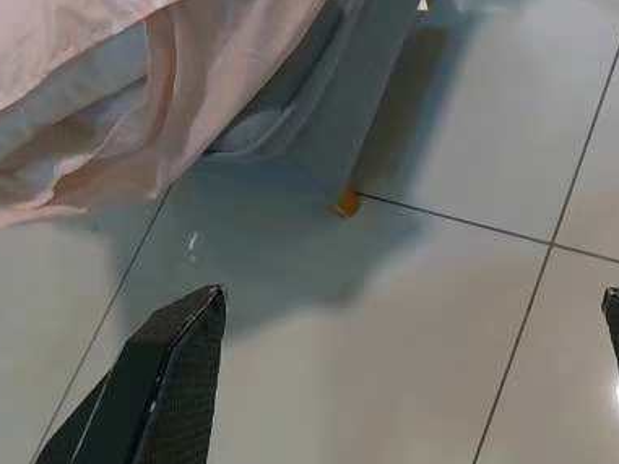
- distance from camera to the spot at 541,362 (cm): 75.5
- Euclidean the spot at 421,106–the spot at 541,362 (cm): 40.5
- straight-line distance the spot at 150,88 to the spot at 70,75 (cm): 5.7
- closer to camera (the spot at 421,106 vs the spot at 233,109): spot at 233,109
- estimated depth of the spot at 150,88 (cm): 52.3
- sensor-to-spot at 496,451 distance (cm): 73.8
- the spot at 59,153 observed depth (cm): 56.9
